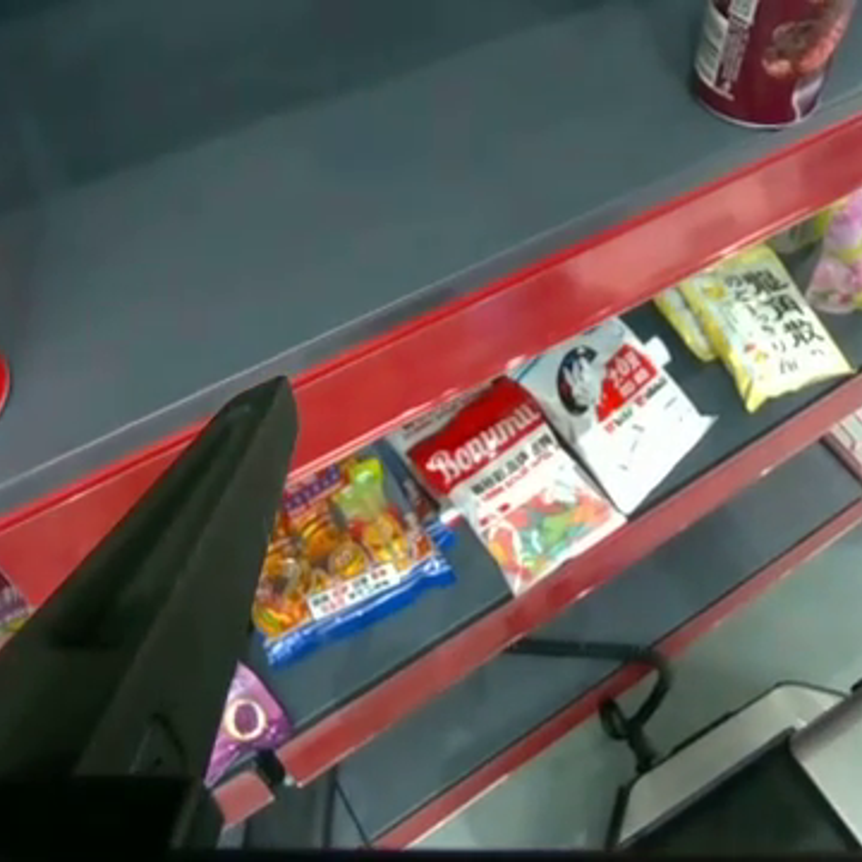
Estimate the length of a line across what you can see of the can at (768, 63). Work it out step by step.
Actual size ≈ 6.3 cm
Edge pixels: (695, 63), (829, 63)
Size in pixels = 829 - 695 = 134 px
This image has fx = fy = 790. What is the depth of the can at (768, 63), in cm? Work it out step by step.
Distance = focal length × actual size / size in pixels = 790 × 6.3 / 134 = 37.1 cm
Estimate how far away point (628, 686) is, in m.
1.13
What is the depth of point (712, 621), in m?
1.17
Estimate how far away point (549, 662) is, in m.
1.09
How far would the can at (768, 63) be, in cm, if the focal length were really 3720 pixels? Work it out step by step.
Distance = focal length × actual size / size in pixels = 3720 × 6.3 / 134 = 174.9 cm
